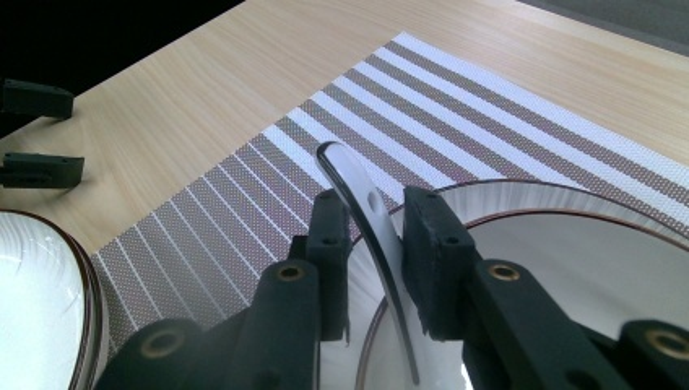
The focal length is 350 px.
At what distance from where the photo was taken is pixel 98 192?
241 millimetres

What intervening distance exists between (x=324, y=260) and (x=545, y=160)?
0.188 metres

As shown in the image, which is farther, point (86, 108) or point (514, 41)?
point (86, 108)

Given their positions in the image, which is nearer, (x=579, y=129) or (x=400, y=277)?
(x=400, y=277)

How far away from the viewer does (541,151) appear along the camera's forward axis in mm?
215

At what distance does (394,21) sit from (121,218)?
10.37 inches

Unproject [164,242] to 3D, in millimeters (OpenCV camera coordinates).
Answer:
(-108, 30, 212)

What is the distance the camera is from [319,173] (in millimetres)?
226

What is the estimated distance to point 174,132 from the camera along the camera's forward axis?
10.41 inches

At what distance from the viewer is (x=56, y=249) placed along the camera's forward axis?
0.182 m

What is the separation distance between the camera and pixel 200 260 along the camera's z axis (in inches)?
7.97

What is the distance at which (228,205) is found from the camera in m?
0.221

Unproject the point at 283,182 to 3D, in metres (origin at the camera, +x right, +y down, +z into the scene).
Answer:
(-0.038, -0.007, 0.225)

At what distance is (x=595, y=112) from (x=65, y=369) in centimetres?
32.8

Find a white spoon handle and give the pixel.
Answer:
(363,210)

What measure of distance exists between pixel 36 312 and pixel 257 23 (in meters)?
0.281

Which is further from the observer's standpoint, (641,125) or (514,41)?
(514,41)

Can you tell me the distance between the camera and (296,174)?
0.228 metres
